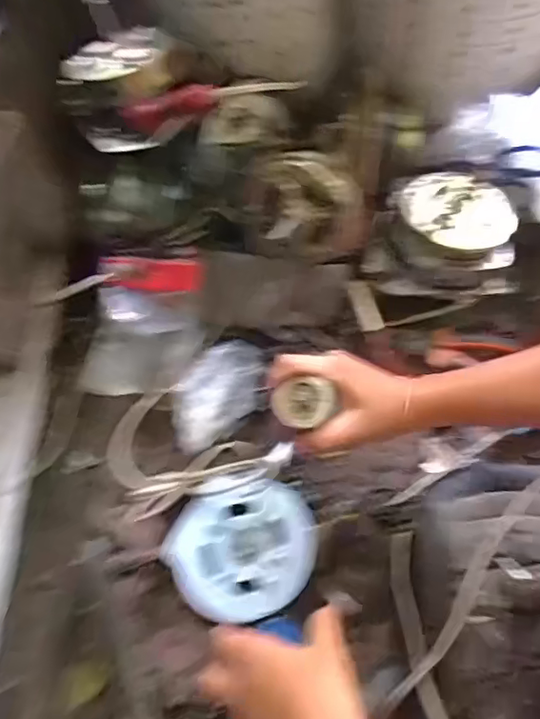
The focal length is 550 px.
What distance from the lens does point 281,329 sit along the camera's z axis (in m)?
0.62

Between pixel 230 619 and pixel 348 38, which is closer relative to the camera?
pixel 230 619

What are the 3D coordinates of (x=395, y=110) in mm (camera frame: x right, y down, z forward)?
(147, -289, 591)

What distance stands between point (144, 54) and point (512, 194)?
16.36 inches

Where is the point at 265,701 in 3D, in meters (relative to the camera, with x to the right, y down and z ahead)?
(0.001, 0.217, 0.379)

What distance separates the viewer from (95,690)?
1.865 feet

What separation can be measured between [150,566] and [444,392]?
0.32 metres

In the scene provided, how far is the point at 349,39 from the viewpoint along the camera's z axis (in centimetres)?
65.4

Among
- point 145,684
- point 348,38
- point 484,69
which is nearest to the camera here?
point 145,684

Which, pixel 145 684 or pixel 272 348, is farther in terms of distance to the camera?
pixel 272 348

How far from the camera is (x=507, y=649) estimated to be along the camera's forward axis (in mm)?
477

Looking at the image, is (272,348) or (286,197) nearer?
(286,197)

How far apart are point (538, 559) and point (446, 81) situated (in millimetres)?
535

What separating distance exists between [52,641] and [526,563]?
44.8 cm

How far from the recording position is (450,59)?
583 mm

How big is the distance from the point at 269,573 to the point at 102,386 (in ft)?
0.82

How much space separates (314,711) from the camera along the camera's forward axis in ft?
1.14

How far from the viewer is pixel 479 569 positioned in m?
0.50

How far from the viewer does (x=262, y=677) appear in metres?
0.39

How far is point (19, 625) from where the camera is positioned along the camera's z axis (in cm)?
56.5

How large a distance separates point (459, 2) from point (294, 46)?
20.7cm

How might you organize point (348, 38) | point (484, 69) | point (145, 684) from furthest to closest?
point (348, 38), point (484, 69), point (145, 684)

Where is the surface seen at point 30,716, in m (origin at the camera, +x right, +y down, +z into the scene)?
(-0.204, 0.311, 0.551)
